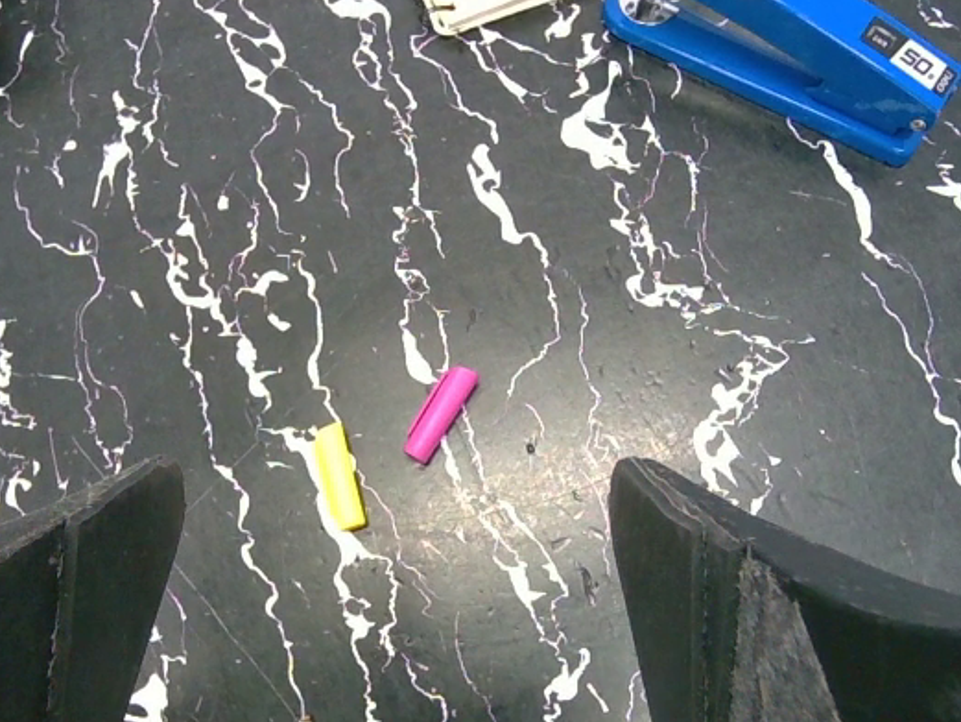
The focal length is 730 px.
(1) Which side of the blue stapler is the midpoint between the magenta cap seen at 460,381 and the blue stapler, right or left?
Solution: left
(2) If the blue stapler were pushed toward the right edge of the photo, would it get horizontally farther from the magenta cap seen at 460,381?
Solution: yes
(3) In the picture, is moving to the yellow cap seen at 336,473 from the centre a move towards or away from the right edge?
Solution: away from
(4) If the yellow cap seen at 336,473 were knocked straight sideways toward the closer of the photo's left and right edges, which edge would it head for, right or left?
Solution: left
